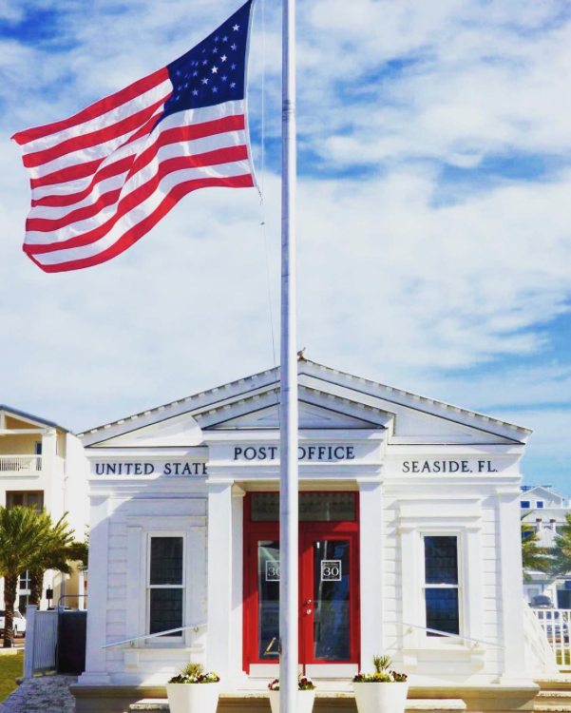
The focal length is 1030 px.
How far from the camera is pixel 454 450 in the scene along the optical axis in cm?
1778

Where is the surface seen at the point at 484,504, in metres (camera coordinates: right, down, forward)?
(3.39, 2.52, 17.56)

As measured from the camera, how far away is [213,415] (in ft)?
55.3

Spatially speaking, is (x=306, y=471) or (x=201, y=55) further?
(x=306, y=471)

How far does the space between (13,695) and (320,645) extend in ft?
18.8

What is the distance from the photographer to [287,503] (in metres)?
10.7

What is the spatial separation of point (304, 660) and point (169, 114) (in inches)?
372

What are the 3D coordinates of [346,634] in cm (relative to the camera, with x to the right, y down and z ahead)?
(102, 467, 1728)

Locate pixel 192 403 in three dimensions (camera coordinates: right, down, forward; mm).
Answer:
(-1699, 858, 18766)

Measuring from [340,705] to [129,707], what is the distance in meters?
3.24

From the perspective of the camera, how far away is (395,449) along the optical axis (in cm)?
1792

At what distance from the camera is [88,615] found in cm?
1748

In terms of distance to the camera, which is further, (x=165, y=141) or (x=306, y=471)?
(x=306, y=471)

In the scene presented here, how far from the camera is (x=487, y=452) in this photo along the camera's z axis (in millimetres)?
17719

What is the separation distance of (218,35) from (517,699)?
11.2m

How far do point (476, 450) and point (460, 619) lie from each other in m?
2.85

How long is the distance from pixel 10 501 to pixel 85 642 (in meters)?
35.3

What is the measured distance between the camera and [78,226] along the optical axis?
41.9 feet

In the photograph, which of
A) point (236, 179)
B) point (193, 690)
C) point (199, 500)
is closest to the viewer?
point (236, 179)

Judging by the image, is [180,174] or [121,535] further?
[121,535]

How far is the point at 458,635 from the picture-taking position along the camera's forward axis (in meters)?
17.0

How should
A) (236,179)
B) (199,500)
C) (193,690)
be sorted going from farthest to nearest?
(199,500) → (193,690) → (236,179)

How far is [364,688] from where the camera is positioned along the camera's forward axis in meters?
14.9
